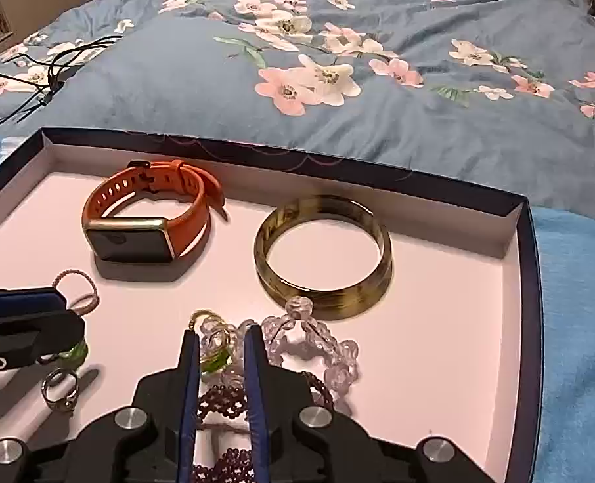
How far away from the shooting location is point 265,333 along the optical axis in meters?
0.16

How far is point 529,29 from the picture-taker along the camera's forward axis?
67.6cm

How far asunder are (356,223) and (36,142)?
216 mm

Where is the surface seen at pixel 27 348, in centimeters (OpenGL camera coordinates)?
(-9.0, -3.7, -11.1)

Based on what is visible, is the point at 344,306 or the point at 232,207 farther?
the point at 232,207

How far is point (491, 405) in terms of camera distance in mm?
135

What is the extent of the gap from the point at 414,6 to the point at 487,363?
2.783ft

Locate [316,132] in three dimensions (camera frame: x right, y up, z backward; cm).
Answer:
(2.2, 11.2, -40.9)

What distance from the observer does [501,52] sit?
2.055ft

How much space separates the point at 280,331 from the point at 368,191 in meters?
0.08

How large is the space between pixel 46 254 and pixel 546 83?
0.70m

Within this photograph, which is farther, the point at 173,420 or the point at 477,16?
the point at 477,16

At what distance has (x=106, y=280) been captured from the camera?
0.585 ft

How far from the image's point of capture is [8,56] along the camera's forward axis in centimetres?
71.8

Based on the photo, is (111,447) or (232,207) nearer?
(111,447)

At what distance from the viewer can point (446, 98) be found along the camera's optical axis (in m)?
0.47

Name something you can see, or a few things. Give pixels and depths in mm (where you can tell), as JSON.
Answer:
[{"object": "clear bead bracelet", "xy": [316, 347]}, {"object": "green-and-gold charm", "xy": [215, 358], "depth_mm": 137}]

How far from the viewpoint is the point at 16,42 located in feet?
5.70
